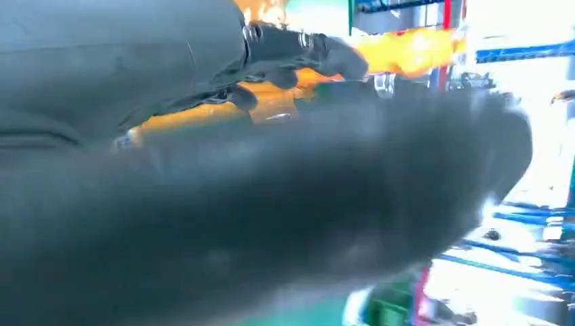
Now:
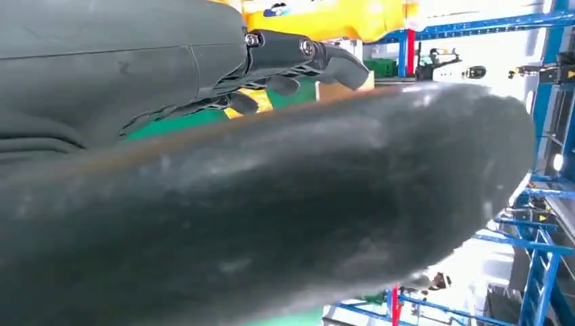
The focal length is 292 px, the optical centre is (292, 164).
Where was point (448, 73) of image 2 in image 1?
hidden
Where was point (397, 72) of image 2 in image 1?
hidden
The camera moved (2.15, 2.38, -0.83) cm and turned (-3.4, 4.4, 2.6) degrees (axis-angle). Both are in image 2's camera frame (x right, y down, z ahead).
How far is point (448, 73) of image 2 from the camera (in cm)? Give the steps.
Match in image 1: hidden, so can't triangulate
Depth ~ 413.9 cm
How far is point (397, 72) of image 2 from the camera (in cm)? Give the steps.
Match in image 1: hidden, so can't triangulate
Depth ~ 241.9 cm
